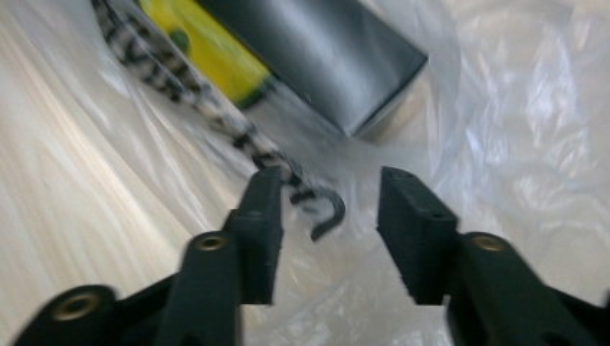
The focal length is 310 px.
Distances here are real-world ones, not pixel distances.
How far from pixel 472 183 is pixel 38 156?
9.18 inches

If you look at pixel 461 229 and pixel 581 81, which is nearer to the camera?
pixel 461 229

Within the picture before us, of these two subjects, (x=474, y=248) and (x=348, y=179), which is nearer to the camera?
(x=474, y=248)

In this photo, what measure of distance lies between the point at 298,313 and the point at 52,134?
6.29 inches

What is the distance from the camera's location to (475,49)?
0.191 m

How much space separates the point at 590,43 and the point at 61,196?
0.322 metres

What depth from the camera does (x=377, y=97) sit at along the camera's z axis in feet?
0.427

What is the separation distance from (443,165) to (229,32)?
0.424ft

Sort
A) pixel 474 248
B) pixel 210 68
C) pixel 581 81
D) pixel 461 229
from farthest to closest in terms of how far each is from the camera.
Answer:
pixel 581 81 > pixel 461 229 > pixel 210 68 > pixel 474 248

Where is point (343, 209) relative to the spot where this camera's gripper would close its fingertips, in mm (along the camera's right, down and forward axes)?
(11, 10, 50)

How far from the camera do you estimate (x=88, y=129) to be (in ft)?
0.550

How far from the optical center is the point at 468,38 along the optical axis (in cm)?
19.3

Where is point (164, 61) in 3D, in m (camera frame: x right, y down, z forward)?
(-0.069, -0.056, 0.155)

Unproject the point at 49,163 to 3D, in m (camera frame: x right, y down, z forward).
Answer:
(-0.133, -0.005, 0.162)

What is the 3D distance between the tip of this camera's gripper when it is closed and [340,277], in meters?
0.062

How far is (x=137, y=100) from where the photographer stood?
6.82 inches

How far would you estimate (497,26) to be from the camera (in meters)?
0.196

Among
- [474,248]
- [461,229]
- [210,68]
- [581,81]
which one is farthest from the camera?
[581,81]

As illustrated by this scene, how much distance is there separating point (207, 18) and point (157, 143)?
7.0 cm

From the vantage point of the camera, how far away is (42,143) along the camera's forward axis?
0.165 metres

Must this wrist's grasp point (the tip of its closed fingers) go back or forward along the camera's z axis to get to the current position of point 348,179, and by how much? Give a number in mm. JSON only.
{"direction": "forward", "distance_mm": 55}

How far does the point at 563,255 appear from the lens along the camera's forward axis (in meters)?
0.163

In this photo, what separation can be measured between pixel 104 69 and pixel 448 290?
0.200 meters

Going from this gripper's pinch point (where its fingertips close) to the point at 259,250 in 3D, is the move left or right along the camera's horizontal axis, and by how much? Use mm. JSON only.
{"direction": "left", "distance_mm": 20}

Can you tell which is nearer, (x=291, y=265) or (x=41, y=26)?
(x=291, y=265)

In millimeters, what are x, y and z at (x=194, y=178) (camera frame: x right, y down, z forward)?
(-57, 2, 164)

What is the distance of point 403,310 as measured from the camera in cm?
15.3
